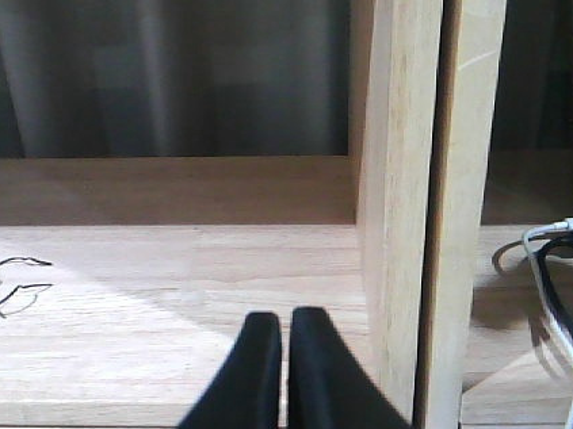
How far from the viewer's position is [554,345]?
365 mm

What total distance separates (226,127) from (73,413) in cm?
36.8

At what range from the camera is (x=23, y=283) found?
42.8 centimetres

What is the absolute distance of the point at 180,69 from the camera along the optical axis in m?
0.63

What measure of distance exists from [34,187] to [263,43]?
239mm

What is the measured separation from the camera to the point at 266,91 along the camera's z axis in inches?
25.11

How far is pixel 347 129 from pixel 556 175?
0.638 feet

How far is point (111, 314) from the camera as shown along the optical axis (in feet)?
1.30

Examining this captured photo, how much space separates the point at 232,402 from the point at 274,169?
1.612 ft

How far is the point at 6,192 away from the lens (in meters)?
0.54

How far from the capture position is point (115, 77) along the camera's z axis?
0.63 meters

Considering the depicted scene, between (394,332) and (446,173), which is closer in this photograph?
(446,173)

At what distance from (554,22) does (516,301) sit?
0.949ft

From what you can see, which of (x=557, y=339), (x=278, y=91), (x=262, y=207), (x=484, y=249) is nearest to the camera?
(x=557, y=339)

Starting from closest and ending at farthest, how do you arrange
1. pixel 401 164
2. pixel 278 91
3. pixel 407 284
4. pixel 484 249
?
1. pixel 401 164
2. pixel 407 284
3. pixel 484 249
4. pixel 278 91

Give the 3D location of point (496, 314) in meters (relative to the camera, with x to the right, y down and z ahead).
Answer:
(0.121, 0.058, 0.390)

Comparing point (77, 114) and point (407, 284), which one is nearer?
point (407, 284)

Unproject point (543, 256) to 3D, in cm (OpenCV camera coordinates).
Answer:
(15.9, 2.6, 41.8)

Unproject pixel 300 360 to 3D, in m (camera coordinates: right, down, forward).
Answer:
(0.002, 0.021, 0.098)

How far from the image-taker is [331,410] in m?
0.08

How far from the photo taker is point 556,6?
1.869 ft

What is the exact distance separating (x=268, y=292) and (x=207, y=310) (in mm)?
39

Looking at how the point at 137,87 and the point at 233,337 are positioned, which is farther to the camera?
the point at 137,87
